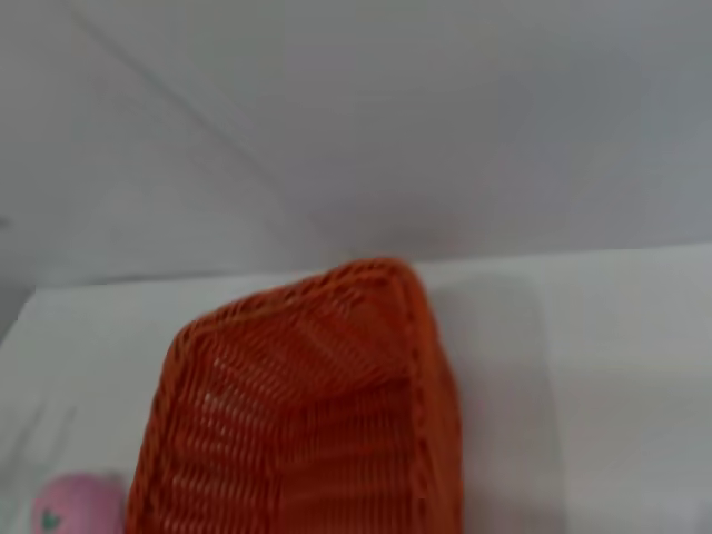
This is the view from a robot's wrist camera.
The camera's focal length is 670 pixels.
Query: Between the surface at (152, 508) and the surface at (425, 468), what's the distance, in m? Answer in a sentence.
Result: The 3D distance between the surface at (152, 508) and the surface at (425, 468) comes to 0.181 meters.
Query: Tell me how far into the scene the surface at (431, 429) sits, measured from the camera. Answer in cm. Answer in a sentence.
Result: The camera sees the surface at (431, 429) at a depth of 32.0 centimeters.
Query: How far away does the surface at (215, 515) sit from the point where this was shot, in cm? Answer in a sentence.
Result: The range from the camera to the surface at (215, 515) is 42.8 centimeters.
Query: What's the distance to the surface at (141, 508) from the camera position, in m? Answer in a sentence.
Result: The surface at (141, 508) lies at roughly 0.392 meters from the camera.
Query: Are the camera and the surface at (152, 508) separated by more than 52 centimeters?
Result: no
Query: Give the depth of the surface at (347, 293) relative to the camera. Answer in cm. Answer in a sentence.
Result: Along the camera's viewing axis, the surface at (347, 293) is 40.6 centimeters out.
